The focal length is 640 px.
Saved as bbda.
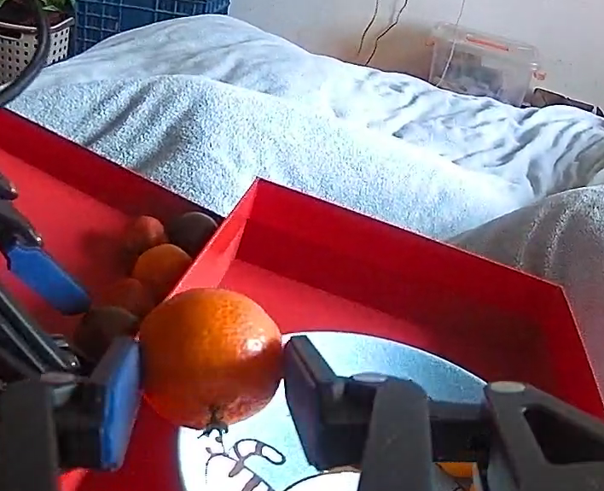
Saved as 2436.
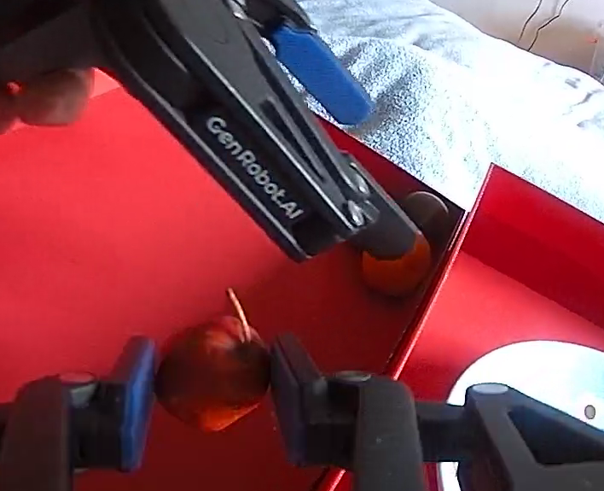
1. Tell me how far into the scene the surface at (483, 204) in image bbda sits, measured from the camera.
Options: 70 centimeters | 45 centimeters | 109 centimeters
70 centimeters
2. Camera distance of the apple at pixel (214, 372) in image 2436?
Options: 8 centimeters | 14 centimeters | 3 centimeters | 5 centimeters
14 centimeters
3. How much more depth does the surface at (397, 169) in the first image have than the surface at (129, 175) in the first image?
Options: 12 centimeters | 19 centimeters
19 centimeters
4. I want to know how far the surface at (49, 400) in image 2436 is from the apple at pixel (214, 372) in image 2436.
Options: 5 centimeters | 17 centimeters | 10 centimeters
5 centimeters
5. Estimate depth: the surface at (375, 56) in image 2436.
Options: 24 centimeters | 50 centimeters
50 centimeters
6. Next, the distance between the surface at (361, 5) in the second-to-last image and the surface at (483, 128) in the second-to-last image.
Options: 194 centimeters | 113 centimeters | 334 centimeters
113 centimeters
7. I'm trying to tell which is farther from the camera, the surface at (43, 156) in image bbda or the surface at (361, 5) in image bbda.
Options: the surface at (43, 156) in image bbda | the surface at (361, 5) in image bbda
the surface at (361, 5) in image bbda
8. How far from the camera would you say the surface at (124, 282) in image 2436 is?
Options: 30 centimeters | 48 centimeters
30 centimeters
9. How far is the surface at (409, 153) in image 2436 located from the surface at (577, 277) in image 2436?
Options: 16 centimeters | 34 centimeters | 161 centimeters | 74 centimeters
16 centimeters
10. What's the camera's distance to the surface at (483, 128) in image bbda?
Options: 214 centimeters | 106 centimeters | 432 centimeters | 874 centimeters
106 centimeters
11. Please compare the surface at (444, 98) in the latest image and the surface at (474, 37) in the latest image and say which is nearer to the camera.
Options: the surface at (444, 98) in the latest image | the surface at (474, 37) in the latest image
the surface at (444, 98) in the latest image
